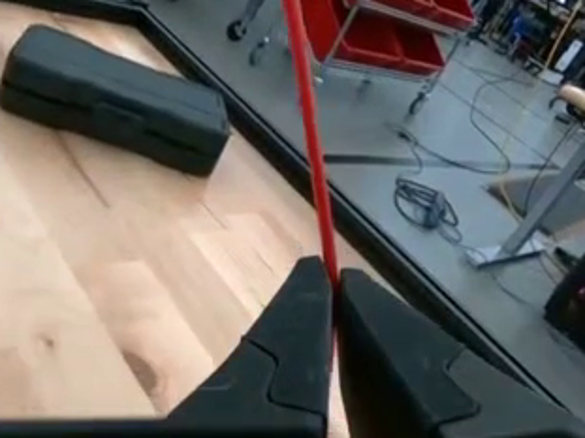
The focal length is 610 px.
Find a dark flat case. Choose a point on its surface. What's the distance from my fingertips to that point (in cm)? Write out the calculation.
Where the fingertips would meet: at (334, 291), depth ≈ 10.9 cm
Dark flat case: at (113, 91), depth ≈ 41.3 cm
Ahead = object depth - fingertip depth = 41.3 - 10.9 = 30.4 cm
Right of the fingertips ≈ -12.0 cm
Down from the fingertips ≈ -8.4 cm
Straight-line distance = √(ahead² + right² + down²) = √(30.4² + (-12.0)² + (-8.4)²) = 33.7 cm
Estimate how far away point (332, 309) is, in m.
0.088
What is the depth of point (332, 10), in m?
3.087
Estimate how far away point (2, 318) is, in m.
0.268
